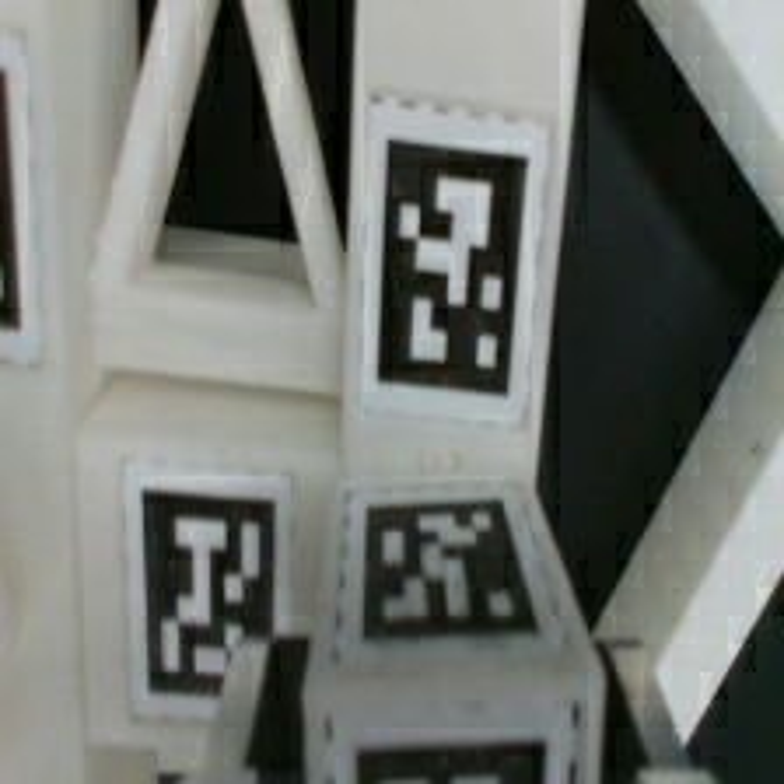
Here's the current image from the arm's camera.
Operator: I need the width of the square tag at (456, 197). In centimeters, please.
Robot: 2.2 centimeters
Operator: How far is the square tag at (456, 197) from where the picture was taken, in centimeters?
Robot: 7.3 centimeters
